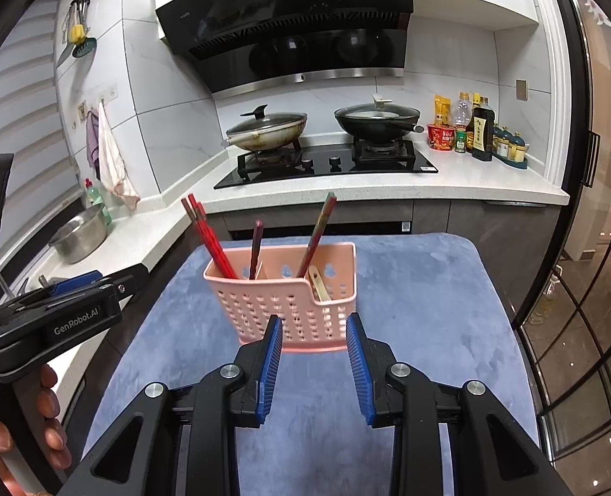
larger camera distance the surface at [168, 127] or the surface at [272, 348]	The surface at [168, 127].
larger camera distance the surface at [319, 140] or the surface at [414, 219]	The surface at [319, 140].
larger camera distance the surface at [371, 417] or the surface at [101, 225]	The surface at [101, 225].
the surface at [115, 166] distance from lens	671 millimetres.
